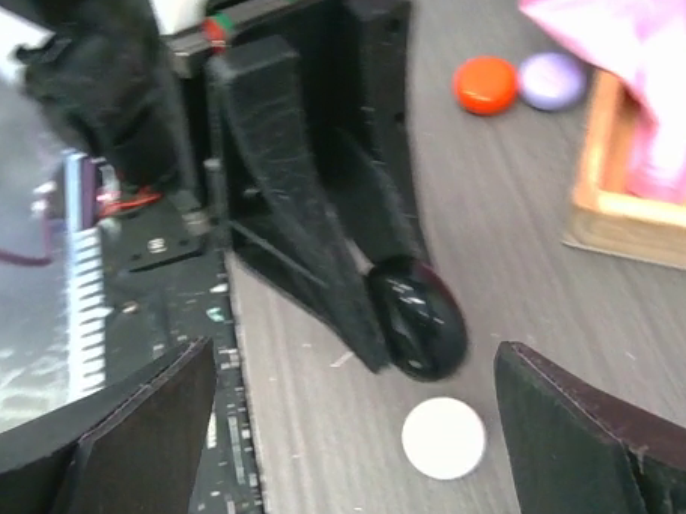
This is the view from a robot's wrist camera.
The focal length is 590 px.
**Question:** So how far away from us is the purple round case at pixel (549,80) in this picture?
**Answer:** 44.7 cm

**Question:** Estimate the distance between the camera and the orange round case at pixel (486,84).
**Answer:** 45.8 cm

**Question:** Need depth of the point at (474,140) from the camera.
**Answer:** 46.3 cm

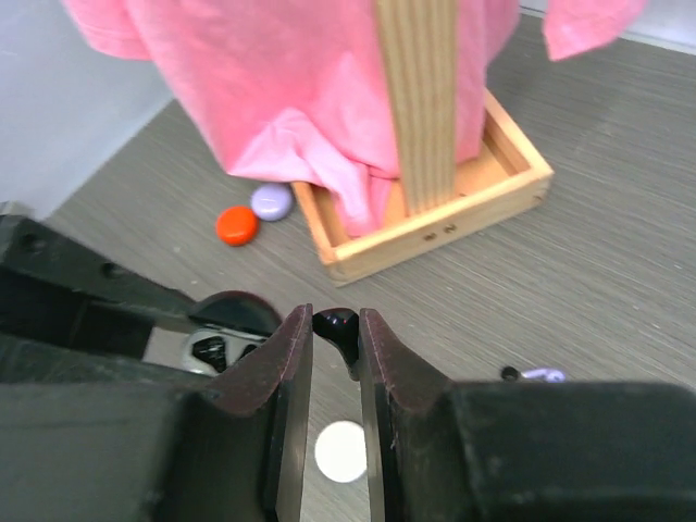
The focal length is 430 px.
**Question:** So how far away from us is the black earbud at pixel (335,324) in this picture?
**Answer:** 13.8 cm

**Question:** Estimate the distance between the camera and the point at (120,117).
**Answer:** 64.8 cm

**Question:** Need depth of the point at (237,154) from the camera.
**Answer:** 47.4 cm

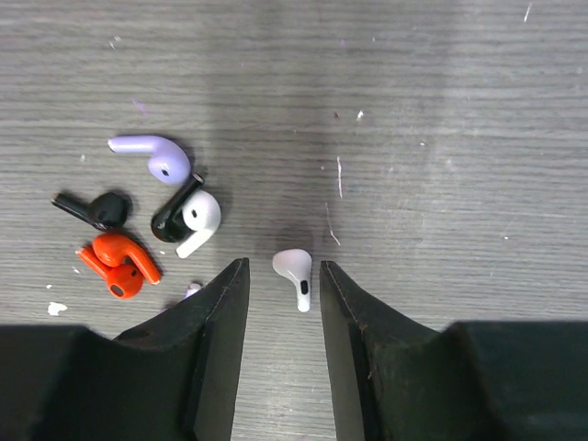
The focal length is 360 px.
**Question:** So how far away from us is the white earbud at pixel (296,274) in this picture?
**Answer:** 15.6 cm

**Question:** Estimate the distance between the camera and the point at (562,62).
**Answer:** 12.5 cm

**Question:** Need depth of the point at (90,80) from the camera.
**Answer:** 13.5 cm

